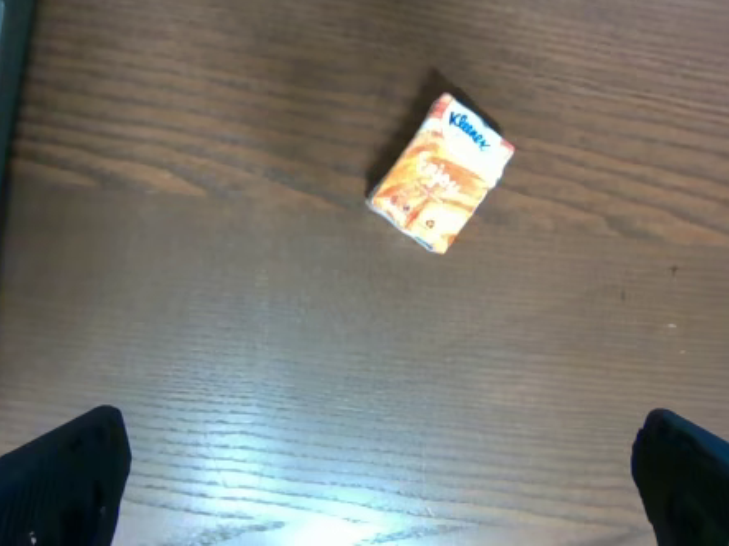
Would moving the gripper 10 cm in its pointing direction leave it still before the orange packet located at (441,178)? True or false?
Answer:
true
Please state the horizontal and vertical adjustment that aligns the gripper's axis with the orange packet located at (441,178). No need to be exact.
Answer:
You'd move 3 cm to the right and 2 cm down.
